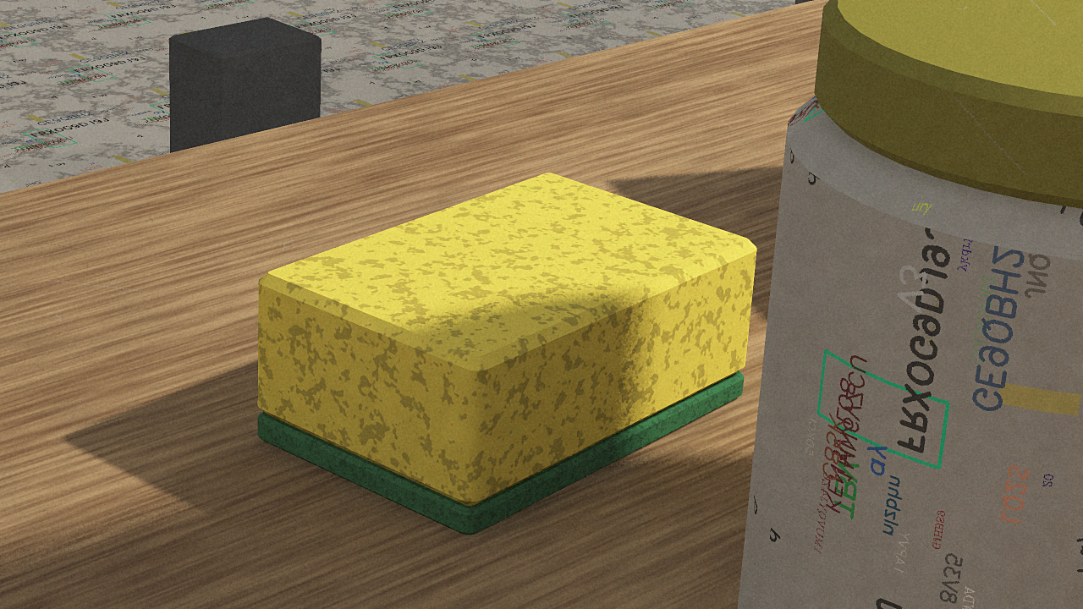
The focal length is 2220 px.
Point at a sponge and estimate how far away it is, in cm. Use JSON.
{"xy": [502, 346], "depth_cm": 43.2}
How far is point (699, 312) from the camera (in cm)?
48.1
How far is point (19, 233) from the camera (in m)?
0.574
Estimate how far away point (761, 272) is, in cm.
57.7
